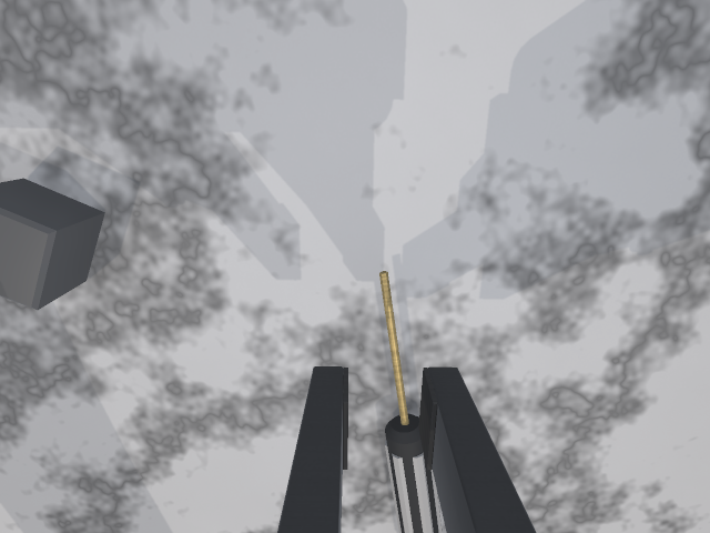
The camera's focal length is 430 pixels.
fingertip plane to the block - 2.5 cm
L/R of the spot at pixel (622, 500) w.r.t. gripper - Right
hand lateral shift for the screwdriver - Right by 1.3 cm
